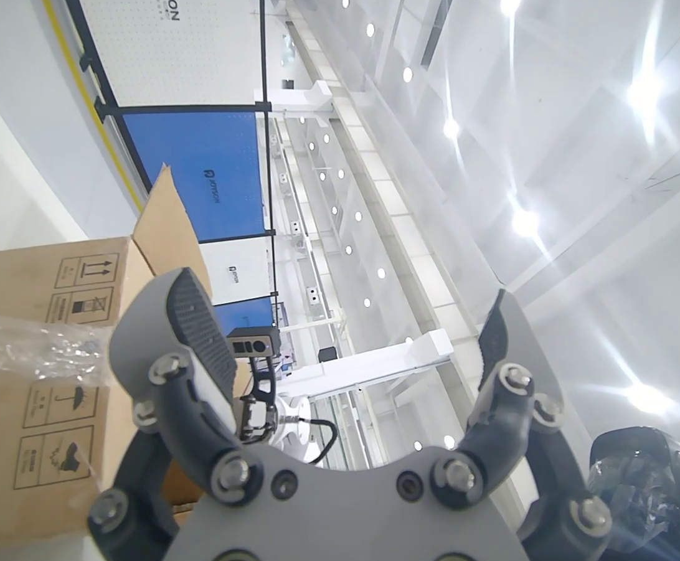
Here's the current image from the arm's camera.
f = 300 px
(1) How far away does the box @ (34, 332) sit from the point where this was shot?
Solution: Roughly 20.7 centimetres from the viewpoint.
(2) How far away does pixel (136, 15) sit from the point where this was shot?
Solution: Roughly 159.1 centimetres from the viewpoint.
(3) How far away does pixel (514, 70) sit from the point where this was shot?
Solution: Roughly 422.5 centimetres from the viewpoint.
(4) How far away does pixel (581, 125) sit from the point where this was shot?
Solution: Roughly 364.3 centimetres from the viewpoint.
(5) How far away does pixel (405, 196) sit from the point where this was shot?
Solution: Roughly 684.2 centimetres from the viewpoint.
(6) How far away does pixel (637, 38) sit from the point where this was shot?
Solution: Roughly 280.9 centimetres from the viewpoint.
